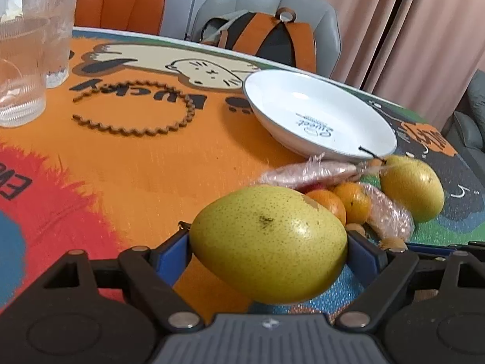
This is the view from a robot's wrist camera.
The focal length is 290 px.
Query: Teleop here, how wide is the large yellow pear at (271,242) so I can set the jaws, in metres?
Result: approximately 0.068 m
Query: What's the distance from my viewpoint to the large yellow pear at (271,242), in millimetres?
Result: approximately 117 mm
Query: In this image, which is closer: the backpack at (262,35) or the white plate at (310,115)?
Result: the white plate
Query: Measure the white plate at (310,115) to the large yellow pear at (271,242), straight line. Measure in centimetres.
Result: approximately 31.0 cm
